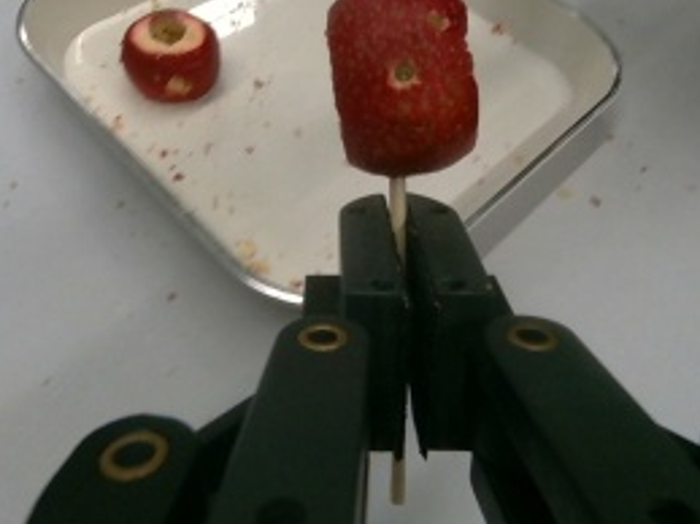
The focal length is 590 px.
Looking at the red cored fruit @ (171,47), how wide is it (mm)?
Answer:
About 27 mm.
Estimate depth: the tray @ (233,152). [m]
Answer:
About 0.173 m.
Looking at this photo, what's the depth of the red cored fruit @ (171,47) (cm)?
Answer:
About 17.0 cm.
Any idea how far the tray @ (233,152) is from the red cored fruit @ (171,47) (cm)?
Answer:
About 3.5 cm.
